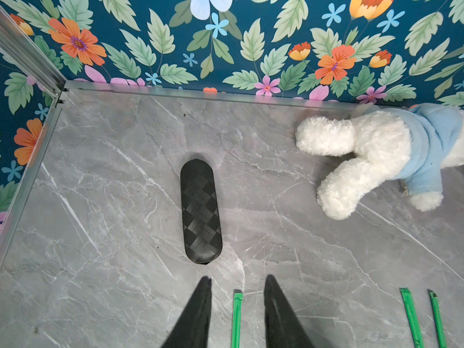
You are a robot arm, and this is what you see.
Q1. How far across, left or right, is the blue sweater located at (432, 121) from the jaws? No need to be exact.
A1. Roughly 12 in to the right.

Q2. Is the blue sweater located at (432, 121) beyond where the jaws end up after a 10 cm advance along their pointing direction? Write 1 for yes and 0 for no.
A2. 1

